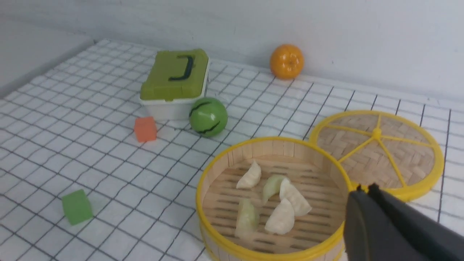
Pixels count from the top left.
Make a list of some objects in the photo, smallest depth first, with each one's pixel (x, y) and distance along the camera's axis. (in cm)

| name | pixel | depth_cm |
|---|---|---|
| yellow bamboo steamer basket | [317, 235] | 44.9 |
| white dumpling | [281, 221] | 45.2 |
| white dumpling | [301, 207] | 47.2 |
| white dumpling | [247, 223] | 47.5 |
| white dumpling | [272, 187] | 51.0 |
| green cube | [77, 207] | 51.7 |
| white dumpling | [251, 178] | 53.0 |
| yellow bamboo steamer lid | [392, 152] | 55.4 |
| green ball | [208, 116] | 62.6 |
| green lidded box | [176, 79] | 69.0 |
| orange ball | [287, 61] | 77.0 |

